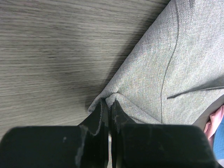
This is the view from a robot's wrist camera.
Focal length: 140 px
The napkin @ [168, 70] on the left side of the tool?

nope

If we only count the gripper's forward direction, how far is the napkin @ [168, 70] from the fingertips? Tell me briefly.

43 mm or so.

